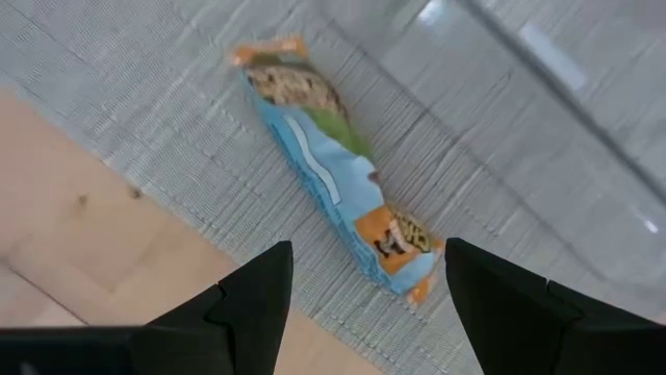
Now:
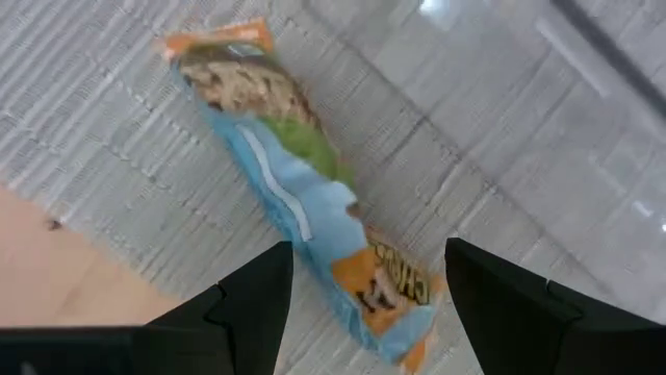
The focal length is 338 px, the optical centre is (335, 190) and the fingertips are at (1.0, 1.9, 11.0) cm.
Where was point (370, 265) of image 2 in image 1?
[386, 218]
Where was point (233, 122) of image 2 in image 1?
[281, 112]
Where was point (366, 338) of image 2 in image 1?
[382, 278]
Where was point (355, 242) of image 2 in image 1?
[375, 201]
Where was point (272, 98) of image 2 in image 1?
[312, 94]
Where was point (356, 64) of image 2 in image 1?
[372, 68]
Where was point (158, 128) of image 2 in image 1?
[218, 118]
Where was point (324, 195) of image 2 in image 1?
[350, 167]
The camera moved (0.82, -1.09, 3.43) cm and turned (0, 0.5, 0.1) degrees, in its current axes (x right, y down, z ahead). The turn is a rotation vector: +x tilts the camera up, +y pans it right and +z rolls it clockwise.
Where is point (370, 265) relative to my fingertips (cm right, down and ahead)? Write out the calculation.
In image 1: (386, 218)
Lens distortion: small
Without the rotation = (386, 218) rotated by (0, -0.5, -0.1) degrees = (383, 218)
Disparity in y = 218 - 265 = -47 px
Pixels from centre = 218 - 190 = 28 px
Depth = (focal length × move down - pixels from centre × move ahead) / disparity = (338 × (-1.09) - 28 × 3.43) / (-47) = (-368.42 - 96.04) / (-47) = -464.46 / (-47) = 9.9 cm
Right of the camera = (x - centre x) × depth / focal length = (370 - 335) × 9.9 / 338 = 1.0 cm
Down from the camera = (y - centre y) × depth / focal length = (265 - 190) × 9.9 / 338 = 2.2 cm
From the fingertips = (right, down, depth) - fingertips = (1.0, 2.2, 9.9) - (1.0, 1.9, 11.0) = (0.0, 0.3, -1.1) cm
Between the fingers? yes
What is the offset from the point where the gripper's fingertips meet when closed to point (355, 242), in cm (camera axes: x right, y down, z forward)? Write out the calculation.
In image 1: (375, 201)
Lens distortion: small
Without the rotation = (375, 201) rotated by (0, -0.5, -0.1) degrees = (372, 201)
Disparity in y = 201 - 242 = -41 px
Pixels from centre = 201 - 190 = 11 px
Depth = (focal length × move down - pixels from centre × move ahead) / disparity = (338 × (-1.09) - 11 × 3.43) / (-41) = (-368.42 - 37.73) / (-41) = -406.15 / (-41) = 9.9 cm
Right of the camera = (x - centre x) × depth / focal length = (355 - 335) × 9.9 / 338 = 0.6 cm
Down from the camera = (y - centre y) × depth / focal length = (242 - 190) × 9.9 / 338 = 1.5 cm
From the fingertips = (right, down, depth) - fingertips = (0.6, 1.5, 9.9) - (1.0, 1.9, 11.0) = (-0.4, -0.4, -1.1) cm
Between the fingers? yes
